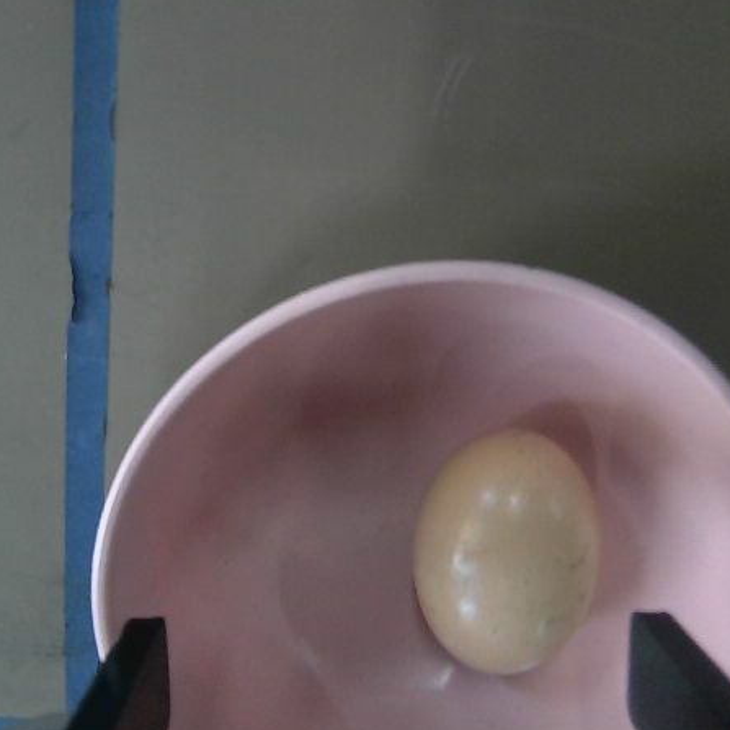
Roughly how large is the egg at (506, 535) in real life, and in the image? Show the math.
Actual size ≈ 5.6 cm
Edge pixels: (506, 430), (506, 673)
Size in pixels = 673 - 430 = 243 px
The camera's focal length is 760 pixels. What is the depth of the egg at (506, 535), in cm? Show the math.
Depth = focal length × actual size / size in pixels = 760 × 5.6 / 243 = 17.5 cm
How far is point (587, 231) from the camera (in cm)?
18.5
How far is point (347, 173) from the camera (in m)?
0.179
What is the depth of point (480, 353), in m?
0.173
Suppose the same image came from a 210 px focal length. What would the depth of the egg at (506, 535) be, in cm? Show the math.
Depth = focal length × actual size / size in pixels = 210 × 5.6 / 243 = 4.8 cm
